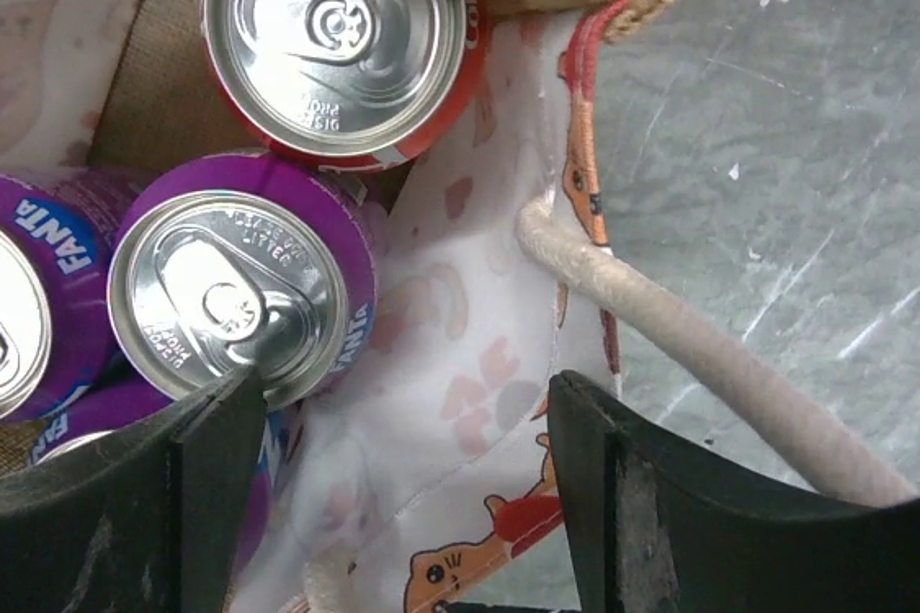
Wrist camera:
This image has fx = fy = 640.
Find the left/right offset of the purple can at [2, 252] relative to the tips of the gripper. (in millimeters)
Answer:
92 millimeters to the left.
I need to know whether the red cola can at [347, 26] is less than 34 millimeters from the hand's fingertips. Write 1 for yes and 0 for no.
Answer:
0
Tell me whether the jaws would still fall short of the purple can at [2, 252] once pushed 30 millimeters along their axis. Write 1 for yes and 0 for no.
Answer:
0
